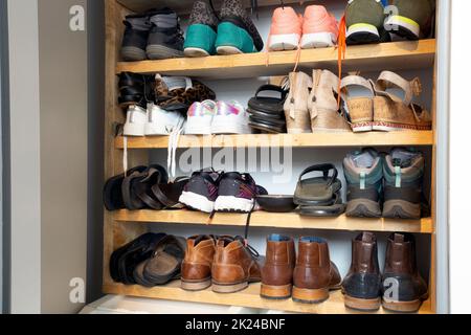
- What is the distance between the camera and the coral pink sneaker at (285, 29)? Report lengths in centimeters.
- 135.2 cm.
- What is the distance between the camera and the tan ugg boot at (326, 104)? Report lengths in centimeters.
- 132.1 cm.
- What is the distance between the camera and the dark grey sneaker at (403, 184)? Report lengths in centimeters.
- 126.3 cm.
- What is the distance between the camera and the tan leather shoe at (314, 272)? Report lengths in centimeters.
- 127.7 cm.
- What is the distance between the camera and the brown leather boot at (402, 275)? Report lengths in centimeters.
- 125.3 cm.
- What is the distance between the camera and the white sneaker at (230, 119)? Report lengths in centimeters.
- 138.1 cm.
